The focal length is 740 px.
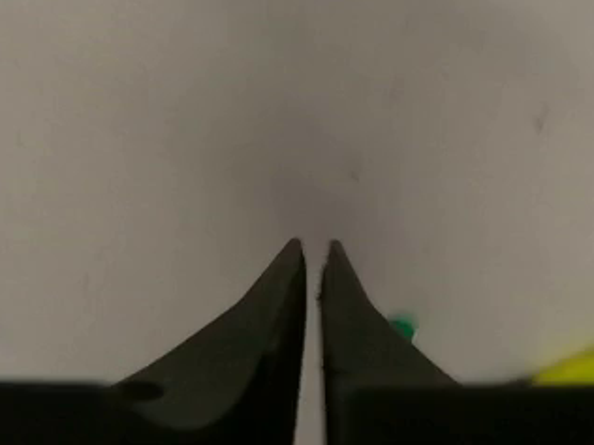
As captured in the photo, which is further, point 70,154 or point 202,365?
point 70,154

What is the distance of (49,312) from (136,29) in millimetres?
116

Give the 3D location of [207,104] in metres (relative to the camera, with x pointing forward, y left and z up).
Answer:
(0.233, 0.028, 0.038)

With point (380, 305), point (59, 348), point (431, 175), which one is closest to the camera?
point (431, 175)

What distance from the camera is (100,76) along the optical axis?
23.2cm

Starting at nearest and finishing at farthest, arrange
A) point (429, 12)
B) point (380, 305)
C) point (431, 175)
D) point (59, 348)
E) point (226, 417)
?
point (226, 417) → point (429, 12) → point (431, 175) → point (380, 305) → point (59, 348)

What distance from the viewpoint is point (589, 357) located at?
0.27m

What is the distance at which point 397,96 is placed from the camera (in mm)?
226

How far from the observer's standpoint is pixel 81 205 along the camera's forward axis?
25.6cm

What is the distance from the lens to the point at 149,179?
0.25 metres

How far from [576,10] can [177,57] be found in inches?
4.74

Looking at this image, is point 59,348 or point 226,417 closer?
point 226,417

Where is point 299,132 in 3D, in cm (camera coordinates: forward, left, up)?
(23.5, -0.1, 2.9)

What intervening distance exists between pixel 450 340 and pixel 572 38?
11.7 cm

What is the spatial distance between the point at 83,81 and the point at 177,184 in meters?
0.04

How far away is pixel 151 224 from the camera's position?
25.7cm

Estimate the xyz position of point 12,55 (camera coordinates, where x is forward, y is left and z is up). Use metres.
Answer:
(0.231, 0.088, 0.052)

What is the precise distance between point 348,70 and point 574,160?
0.08 metres

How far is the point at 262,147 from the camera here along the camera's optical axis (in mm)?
239

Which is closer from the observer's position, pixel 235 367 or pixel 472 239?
pixel 235 367

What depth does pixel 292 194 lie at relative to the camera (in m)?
0.25

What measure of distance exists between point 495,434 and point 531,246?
0.23 meters

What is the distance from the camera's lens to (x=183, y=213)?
0.25m
